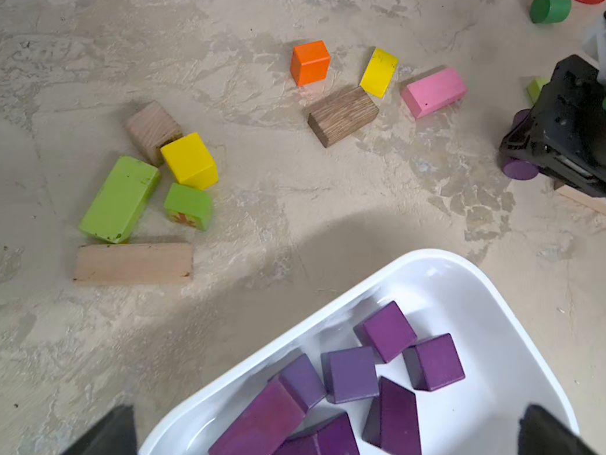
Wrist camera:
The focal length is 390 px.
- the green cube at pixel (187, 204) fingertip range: 8.4 in.
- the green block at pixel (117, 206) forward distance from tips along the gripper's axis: 7.3 in.
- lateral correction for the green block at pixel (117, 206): Left.
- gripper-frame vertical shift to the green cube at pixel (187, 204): Down by 1.5 in.
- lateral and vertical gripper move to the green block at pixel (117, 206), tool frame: Left by 6.0 in / down by 1.7 in.
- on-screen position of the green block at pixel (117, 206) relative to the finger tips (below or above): Above.
